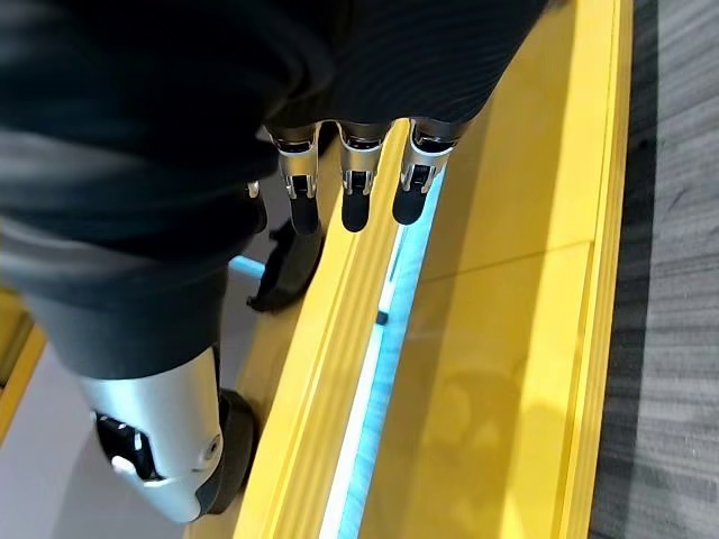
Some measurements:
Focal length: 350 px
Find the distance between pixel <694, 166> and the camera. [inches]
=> 19.4 in
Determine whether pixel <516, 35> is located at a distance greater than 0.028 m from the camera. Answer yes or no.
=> yes
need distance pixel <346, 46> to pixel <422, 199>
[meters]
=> 0.107 m
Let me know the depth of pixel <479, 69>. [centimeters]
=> 7.5 cm
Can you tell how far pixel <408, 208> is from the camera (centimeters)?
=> 16.9 cm
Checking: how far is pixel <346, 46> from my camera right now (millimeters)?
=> 64 mm
